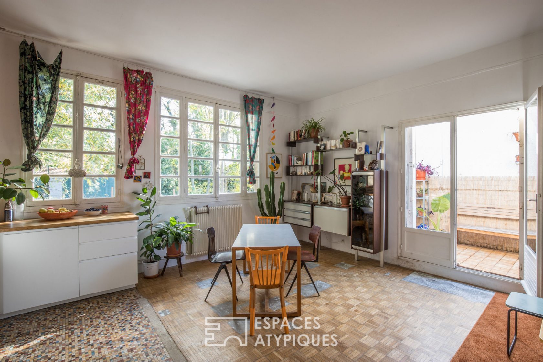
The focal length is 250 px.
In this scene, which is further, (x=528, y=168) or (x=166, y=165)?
(x=166, y=165)

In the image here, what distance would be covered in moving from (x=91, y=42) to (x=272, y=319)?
13.9 feet

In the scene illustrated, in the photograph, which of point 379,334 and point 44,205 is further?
point 44,205

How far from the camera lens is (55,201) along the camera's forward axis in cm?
342

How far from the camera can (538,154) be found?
254cm

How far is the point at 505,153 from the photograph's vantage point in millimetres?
4699

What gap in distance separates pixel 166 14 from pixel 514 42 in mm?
4363

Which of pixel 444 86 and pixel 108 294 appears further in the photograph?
pixel 444 86

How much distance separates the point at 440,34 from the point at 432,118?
4.37ft

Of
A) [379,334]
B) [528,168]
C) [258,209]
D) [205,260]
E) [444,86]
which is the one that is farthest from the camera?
[258,209]

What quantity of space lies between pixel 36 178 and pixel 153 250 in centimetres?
179

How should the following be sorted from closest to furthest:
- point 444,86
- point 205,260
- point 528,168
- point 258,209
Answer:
point 528,168 → point 444,86 → point 205,260 → point 258,209

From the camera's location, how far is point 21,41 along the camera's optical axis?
3199mm

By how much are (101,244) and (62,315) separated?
822 mm

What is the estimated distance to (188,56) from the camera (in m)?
3.74

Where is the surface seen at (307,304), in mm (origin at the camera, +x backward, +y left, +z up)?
(-3020, -438, -1493)

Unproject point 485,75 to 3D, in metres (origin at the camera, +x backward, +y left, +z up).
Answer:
(-3.51, -3.00, 1.47)

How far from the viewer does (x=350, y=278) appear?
3.84 meters

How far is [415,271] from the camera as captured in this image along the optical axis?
4117mm

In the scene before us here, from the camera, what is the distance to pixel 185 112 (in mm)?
4516

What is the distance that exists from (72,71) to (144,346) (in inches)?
145

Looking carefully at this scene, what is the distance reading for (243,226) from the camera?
12.1ft

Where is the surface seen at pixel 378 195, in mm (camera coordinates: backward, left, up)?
(-4320, -1846, -248)
